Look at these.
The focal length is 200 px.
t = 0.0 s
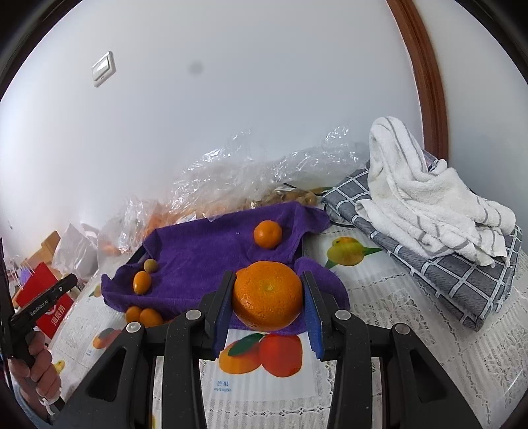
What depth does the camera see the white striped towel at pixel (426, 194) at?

About 182 millimetres from the camera.

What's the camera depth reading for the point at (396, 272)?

About 201 millimetres.

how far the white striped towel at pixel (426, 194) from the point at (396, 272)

Close to 97 millimetres.

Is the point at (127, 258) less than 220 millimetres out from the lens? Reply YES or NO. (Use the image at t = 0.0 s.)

NO

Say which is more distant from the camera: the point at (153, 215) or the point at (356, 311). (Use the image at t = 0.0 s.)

The point at (153, 215) is further.

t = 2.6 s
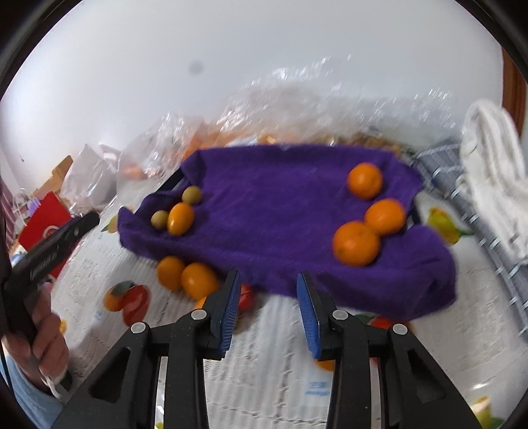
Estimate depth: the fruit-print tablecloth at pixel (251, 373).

121 millimetres from the camera.

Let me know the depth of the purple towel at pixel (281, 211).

It's about 233 millimetres away.

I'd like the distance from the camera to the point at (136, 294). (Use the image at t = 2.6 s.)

Roughly 184 millimetres.

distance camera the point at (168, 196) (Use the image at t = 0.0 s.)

That's 476 millimetres.

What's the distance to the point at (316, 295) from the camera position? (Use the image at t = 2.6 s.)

It's roughly 89 millimetres from the lens.

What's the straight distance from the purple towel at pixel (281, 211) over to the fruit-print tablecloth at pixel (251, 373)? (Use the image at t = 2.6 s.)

Roughly 170 millimetres.

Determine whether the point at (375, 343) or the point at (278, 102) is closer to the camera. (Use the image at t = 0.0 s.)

the point at (375, 343)

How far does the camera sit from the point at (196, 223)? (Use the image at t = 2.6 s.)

241 millimetres or so.

